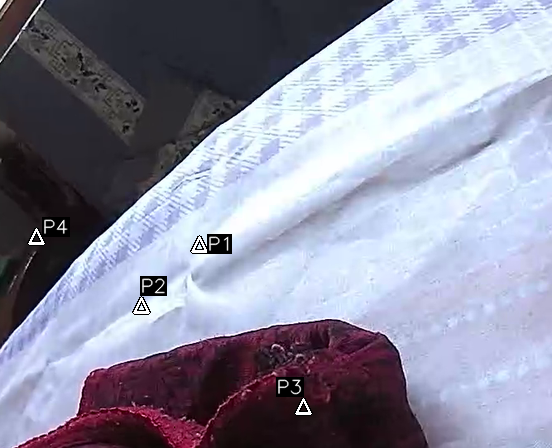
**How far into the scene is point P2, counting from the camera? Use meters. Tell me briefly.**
Around 0.245 metres.

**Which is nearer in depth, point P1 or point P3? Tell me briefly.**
point P3

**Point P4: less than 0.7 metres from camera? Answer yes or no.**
No

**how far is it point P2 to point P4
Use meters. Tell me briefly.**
It comes to 1.292 metres.

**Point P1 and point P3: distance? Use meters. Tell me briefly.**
Roughly 0.141 metres.

